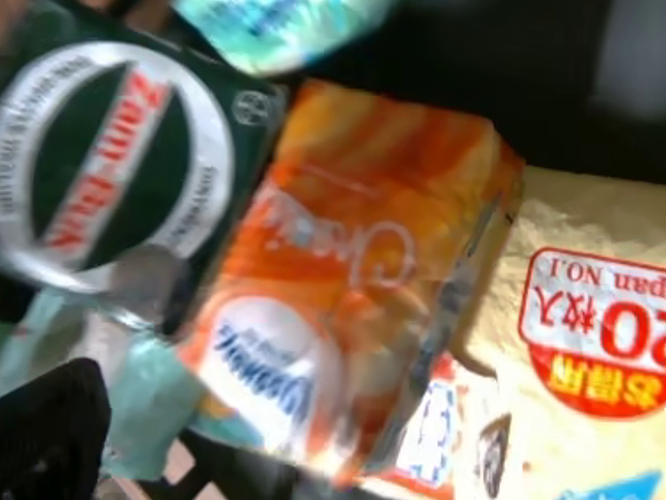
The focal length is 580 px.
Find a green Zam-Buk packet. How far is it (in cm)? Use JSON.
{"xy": [110, 167], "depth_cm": 13.2}
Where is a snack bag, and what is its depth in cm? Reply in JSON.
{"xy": [355, 261], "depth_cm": 11.5}
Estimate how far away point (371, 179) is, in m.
0.12
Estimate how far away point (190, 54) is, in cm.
13.3
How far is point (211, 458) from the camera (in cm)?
23.9
